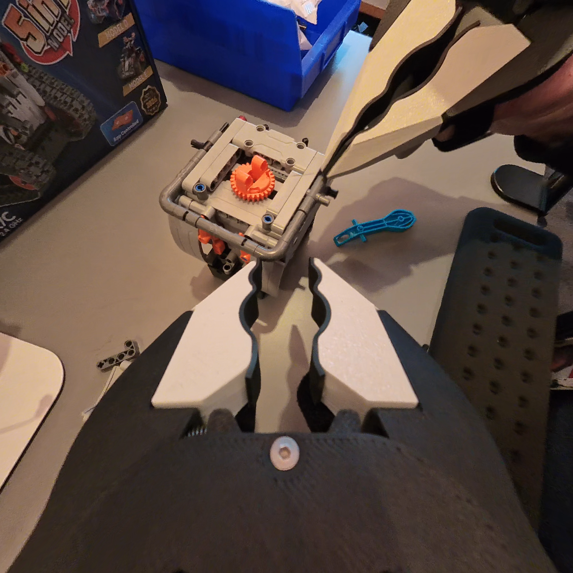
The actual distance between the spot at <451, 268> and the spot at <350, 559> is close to 288 millimetres.
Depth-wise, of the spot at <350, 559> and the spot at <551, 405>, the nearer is the spot at <350, 559>.
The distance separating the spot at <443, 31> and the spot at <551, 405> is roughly 289 millimetres.
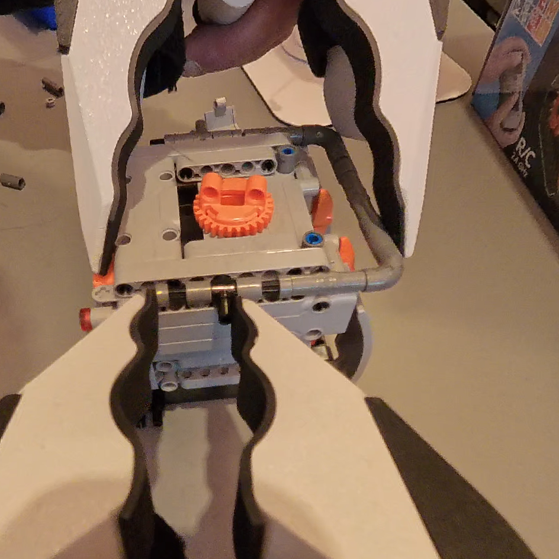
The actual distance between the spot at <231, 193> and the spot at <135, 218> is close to 37 millimetres.
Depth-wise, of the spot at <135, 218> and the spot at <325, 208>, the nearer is the spot at <135, 218>.
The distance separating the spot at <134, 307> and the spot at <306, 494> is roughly 68 millimetres.
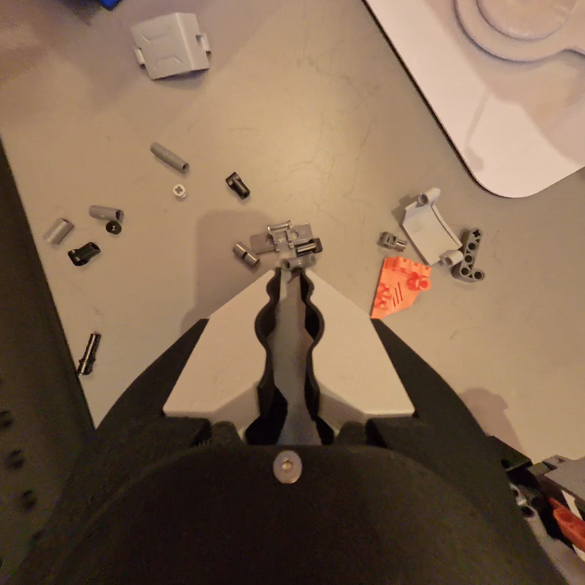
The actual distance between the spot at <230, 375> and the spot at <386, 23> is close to 236 millimetres.
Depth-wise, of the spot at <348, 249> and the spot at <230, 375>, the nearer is the spot at <230, 375>.
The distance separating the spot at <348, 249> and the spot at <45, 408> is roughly 194 millimetres.
